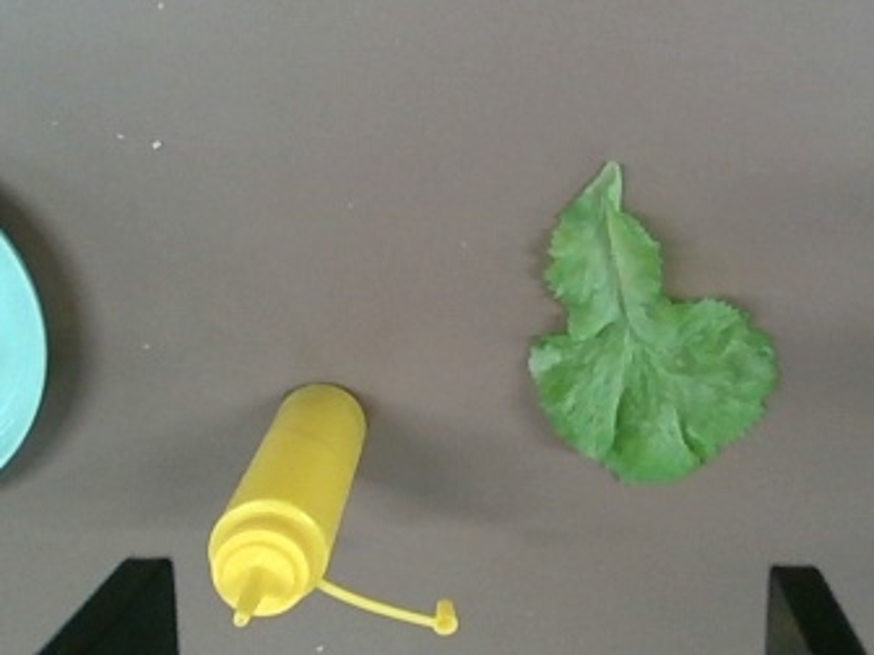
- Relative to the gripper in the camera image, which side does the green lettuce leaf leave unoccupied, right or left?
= left
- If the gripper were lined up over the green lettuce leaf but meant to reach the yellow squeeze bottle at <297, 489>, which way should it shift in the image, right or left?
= left
